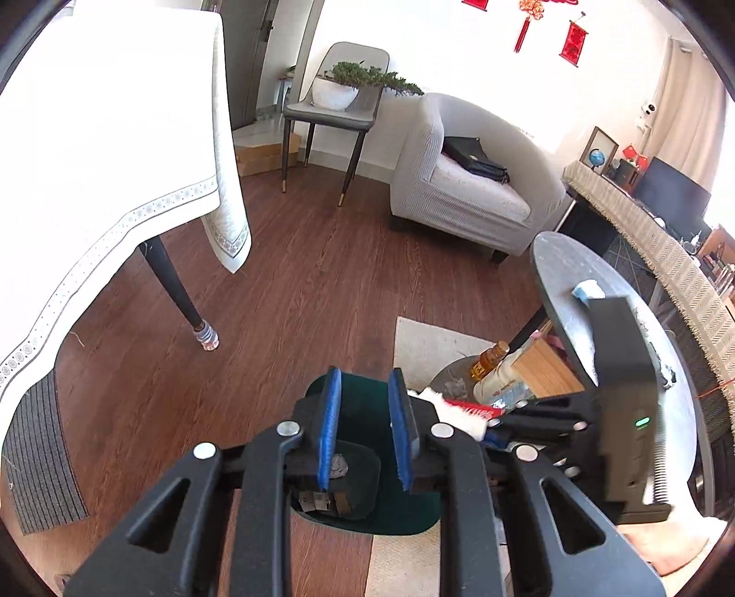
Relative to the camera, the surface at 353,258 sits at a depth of 104 centimeters.
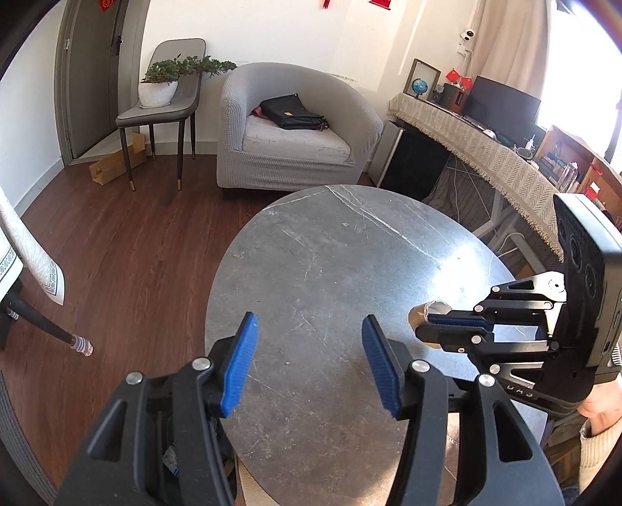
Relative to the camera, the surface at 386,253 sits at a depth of 27 centimeters.
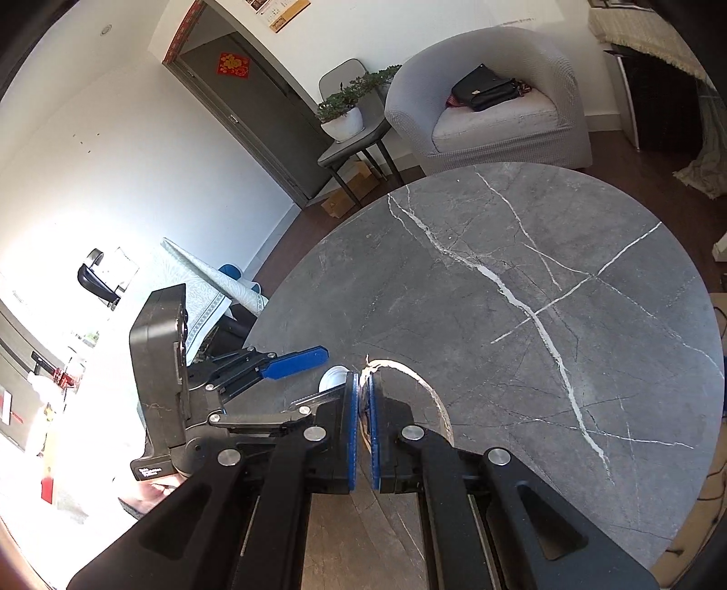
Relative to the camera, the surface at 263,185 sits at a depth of 215 centimeters.
